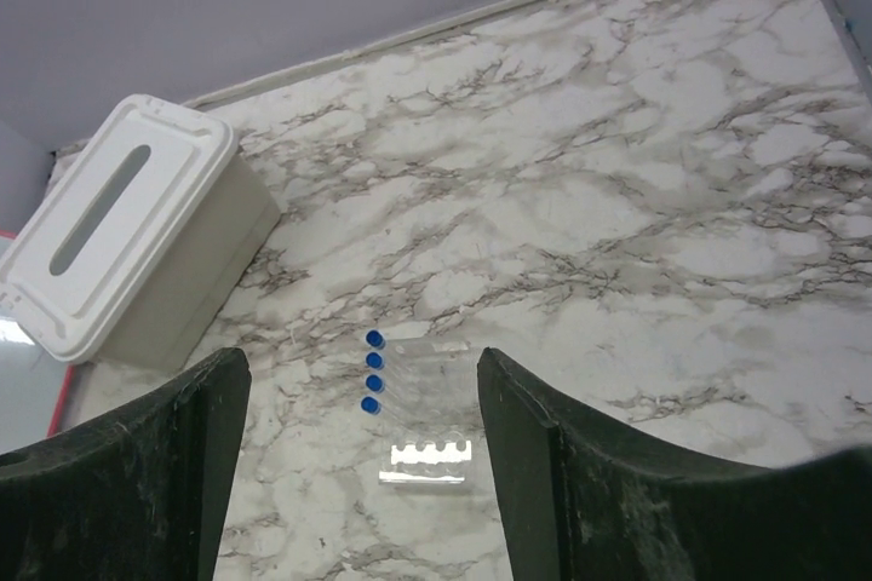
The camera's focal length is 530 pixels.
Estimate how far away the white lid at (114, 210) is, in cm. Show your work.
Real size: about 28.5 cm
Edge pixels: (29, 333), (186, 107)
Size in the image = sqrt((186 - 29)^2 + (333 - 107)^2) = 275 px
Depth = focal length * real size / size in the image = 530 * 28.5 / 275 = 54.9 cm
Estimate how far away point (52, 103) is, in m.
0.871
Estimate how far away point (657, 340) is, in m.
0.446
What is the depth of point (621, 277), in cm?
47.9
